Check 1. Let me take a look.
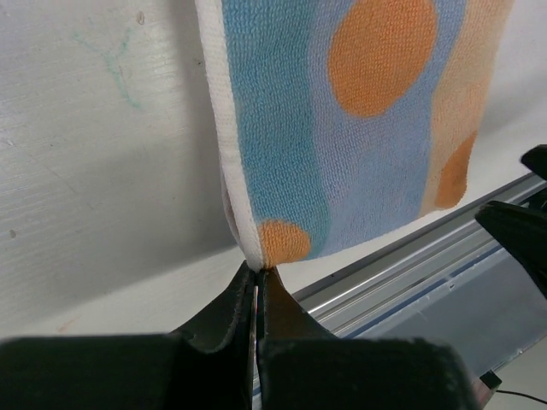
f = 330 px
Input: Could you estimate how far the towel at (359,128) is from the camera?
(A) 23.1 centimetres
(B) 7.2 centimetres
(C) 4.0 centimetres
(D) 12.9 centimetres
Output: D
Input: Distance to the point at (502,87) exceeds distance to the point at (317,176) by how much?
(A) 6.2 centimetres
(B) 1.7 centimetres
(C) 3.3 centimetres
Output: A
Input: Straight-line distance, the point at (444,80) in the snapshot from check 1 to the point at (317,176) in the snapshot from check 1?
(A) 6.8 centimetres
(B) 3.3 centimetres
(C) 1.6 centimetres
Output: A
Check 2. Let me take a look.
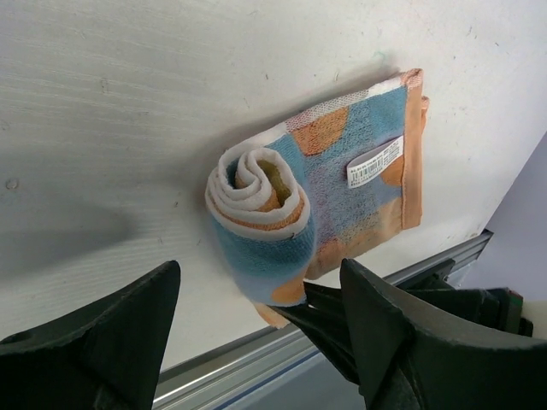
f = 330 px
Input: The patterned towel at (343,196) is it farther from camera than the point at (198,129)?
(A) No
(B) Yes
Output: B
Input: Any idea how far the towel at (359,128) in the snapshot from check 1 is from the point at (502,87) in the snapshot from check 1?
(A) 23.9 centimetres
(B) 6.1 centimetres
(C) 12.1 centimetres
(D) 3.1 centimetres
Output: C
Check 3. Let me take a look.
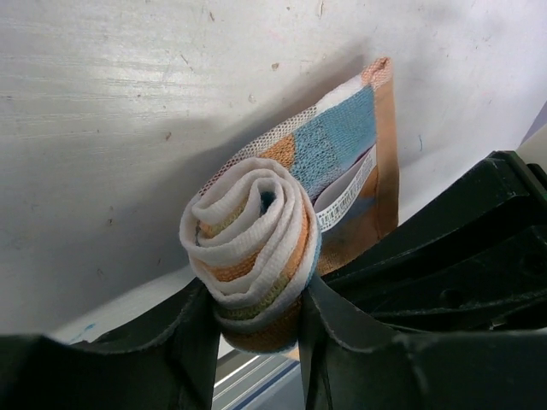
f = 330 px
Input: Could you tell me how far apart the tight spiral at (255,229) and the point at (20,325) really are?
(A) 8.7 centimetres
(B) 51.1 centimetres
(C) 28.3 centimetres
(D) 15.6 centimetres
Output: A
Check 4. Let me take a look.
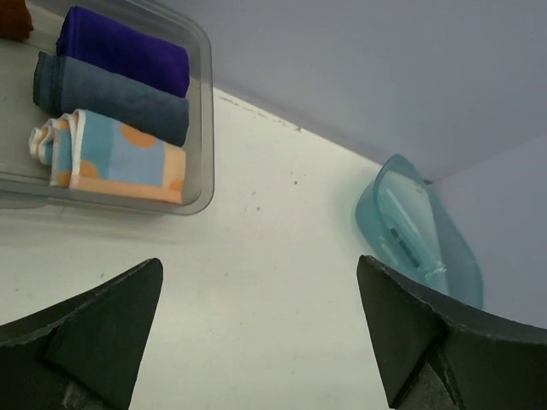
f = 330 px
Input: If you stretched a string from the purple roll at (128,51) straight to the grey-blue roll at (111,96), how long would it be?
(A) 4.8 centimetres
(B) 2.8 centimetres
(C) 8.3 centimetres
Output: C
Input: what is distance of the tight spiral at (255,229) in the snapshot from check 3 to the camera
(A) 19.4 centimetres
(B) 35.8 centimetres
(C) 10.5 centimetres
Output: C
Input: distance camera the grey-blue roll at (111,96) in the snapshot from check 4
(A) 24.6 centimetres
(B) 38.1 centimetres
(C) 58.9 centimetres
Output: B
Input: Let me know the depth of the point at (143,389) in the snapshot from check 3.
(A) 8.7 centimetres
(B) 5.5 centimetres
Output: B
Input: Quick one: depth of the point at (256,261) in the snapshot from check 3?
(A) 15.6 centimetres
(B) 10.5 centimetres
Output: B
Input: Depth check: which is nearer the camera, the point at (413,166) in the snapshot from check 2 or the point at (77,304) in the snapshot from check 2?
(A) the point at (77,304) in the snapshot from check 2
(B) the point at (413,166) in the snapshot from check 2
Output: A
